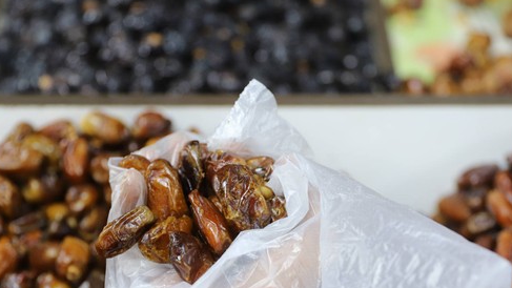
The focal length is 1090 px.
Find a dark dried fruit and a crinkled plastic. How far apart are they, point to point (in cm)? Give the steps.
Dark dried fruit: pixel (210, 223), depth ≈ 66.1 cm
Crinkled plastic: pixel (297, 283), depth ≈ 65.3 cm
Gap in the image plane ≈ 6.3 cm
Depth gap = 66.1 - 65.3 = 0.8 cm
Distance = sqrt(gap in the image plane^2 + depth gap^2) = sqrt(6.3^2 + 0.8^2) = 6.4 cm
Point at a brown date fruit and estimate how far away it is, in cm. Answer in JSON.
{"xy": [242, 198], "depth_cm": 66.7}
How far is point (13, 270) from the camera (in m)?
0.794
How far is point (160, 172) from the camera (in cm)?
67.7
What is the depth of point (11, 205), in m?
0.821
